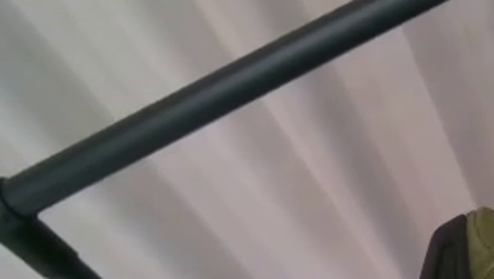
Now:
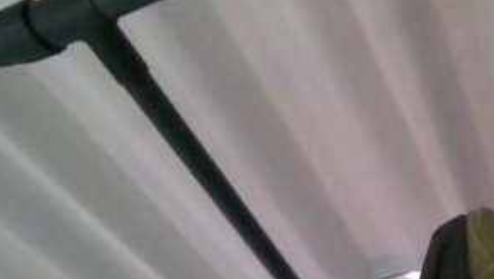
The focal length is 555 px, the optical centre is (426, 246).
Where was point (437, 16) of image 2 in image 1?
[354, 108]
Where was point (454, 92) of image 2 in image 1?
[381, 177]
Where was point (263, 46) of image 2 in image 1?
[180, 162]
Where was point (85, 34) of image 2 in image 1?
out of view
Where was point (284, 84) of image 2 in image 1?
[206, 195]
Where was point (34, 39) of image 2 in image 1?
out of view
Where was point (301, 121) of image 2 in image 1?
[229, 229]
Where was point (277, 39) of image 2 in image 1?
[194, 153]
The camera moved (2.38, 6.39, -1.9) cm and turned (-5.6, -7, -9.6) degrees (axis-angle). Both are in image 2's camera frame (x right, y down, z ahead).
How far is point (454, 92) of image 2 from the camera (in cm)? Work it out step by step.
Same point in image 1: (381, 177)
Lens distortion: small
With the camera's turn undone = (381, 177) rotated by (5.6, 7, 9.6) degrees = (465, 120)
Parallax in y = 120 - 92 = 28 px
Pixels from centre = 120 - 246 = -126 px
Depth = (focal length · move down - pixels from centre · move ahead) / parallax = (555 · 6.39 - (-126) · (-1.9)) / 28 = (3546.45 - 239.4) / 28 = 3307.05 / 28 = 118.1 cm
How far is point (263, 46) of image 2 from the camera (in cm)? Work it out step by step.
Same point in image 1: (180, 162)
Lens distortion: small
With the camera's turn undone = (180, 162) rotated by (5.6, 7, 9.6) degrees = (274, 77)
Parallax in y = 77 - 46 = 31 px
Pixels from centre = 77 - 246 = -169 px
Depth = (focal length · move down - pixels from centre · move ahead) / parallax = (555 · 6.39 - (-169) · (-1.9)) / 31 = (3546.45 - 321.1) / 31 = 3225.35 / 31 = 104.0 cm
